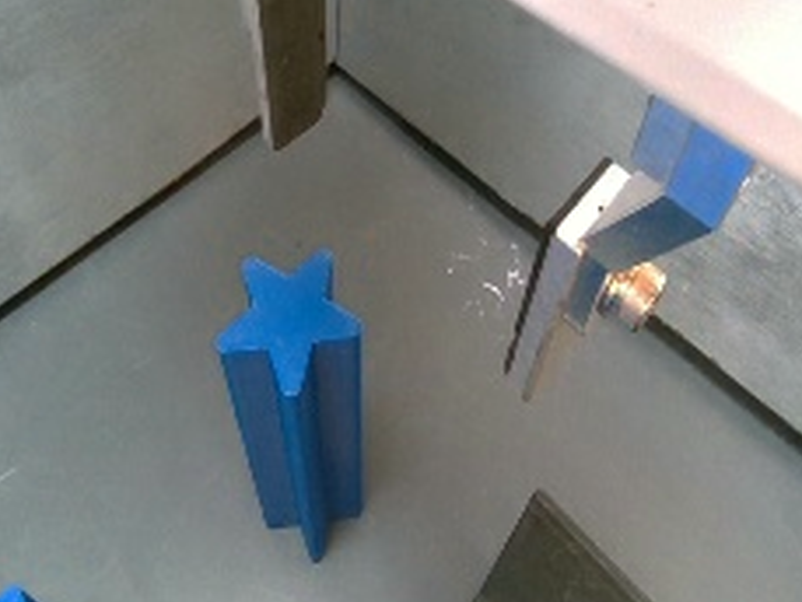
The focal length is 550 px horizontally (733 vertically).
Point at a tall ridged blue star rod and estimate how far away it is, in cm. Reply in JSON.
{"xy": [292, 365], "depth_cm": 15.8}
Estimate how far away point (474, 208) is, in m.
0.333
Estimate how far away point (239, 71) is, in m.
0.352
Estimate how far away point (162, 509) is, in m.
0.244
